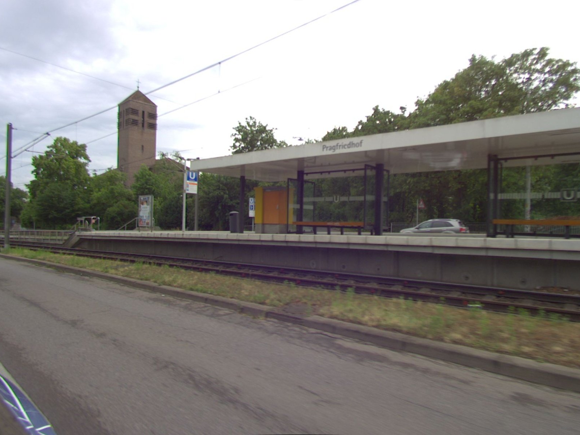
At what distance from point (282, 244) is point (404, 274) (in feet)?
13.3

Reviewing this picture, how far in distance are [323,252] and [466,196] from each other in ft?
75.4

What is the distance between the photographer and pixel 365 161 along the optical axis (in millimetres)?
12061

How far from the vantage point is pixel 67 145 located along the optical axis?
261 ft

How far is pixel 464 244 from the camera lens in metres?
8.14

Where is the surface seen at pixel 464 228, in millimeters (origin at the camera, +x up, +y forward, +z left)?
(-693, 22410, -11016)

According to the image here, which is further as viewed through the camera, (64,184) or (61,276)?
(64,184)

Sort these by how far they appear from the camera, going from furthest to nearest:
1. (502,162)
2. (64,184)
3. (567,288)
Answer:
(64,184) > (502,162) > (567,288)

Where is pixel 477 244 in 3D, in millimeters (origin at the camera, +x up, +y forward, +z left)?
(-595, 7931, -4183)

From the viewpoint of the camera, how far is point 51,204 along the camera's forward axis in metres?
64.4

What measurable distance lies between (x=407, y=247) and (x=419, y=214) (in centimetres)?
2084

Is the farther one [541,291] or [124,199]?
[124,199]

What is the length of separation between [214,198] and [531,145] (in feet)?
123

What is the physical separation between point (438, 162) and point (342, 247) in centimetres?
453

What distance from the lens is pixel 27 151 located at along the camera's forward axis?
22.7m

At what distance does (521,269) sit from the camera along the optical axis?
795cm

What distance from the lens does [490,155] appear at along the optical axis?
10.3 m

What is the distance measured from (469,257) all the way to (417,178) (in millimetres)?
23558

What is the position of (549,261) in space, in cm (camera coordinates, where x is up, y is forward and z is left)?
(-92, 761, -559)

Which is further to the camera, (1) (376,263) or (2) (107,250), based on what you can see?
(2) (107,250)

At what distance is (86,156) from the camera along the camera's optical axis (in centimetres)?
7980

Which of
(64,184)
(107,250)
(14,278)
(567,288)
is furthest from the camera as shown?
(64,184)

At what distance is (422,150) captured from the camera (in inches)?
389
